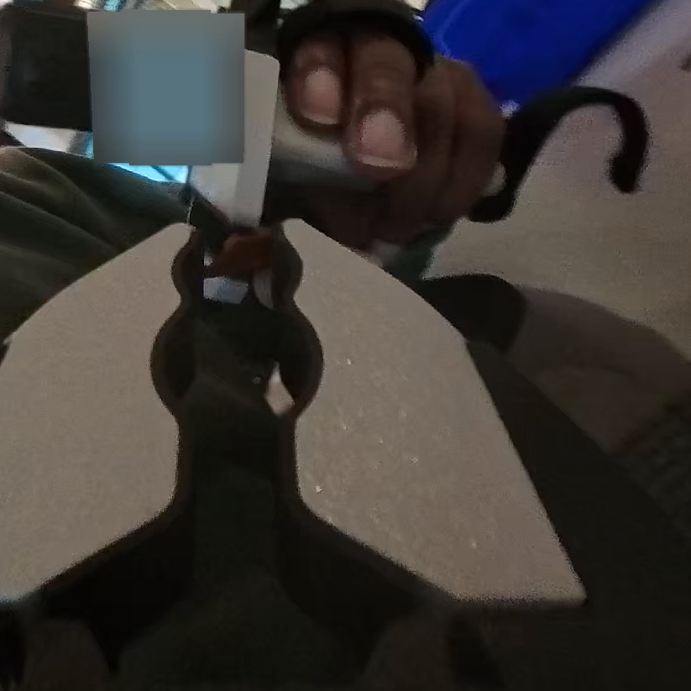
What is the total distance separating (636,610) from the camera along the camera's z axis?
7.1 centimetres

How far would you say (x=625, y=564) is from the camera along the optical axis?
0.074 meters

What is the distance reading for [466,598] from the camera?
0.069 meters

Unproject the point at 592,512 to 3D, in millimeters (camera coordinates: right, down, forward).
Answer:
(25, 17, 79)

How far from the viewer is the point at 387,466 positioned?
80 millimetres

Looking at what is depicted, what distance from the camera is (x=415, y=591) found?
0.069m

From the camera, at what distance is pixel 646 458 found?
23.9 centimetres

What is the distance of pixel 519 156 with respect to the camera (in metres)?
0.253

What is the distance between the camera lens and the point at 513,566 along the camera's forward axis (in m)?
0.072

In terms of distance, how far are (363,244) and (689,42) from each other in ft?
0.968

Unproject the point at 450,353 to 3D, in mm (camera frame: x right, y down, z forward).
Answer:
(13, 0, 97)

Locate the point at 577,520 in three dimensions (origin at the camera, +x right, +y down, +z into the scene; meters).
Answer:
(0.023, 0.017, 0.078)

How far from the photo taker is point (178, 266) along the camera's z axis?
108 millimetres
